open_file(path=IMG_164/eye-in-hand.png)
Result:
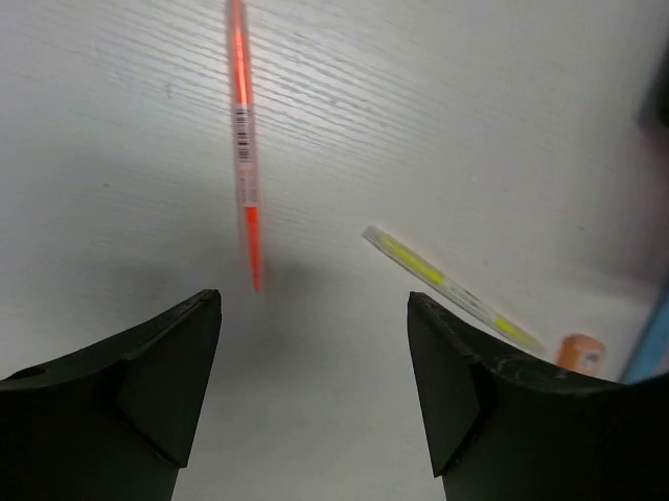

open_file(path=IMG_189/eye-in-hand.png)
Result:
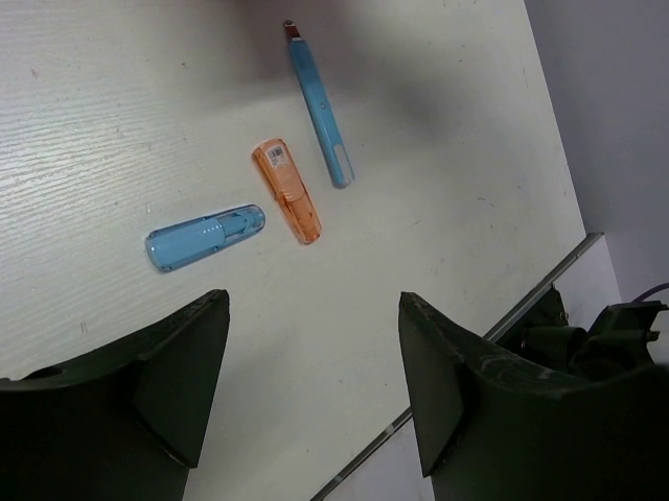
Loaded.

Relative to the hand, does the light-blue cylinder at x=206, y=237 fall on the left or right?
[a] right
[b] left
b
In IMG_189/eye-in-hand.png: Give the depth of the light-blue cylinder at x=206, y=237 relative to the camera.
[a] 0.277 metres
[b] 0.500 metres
a
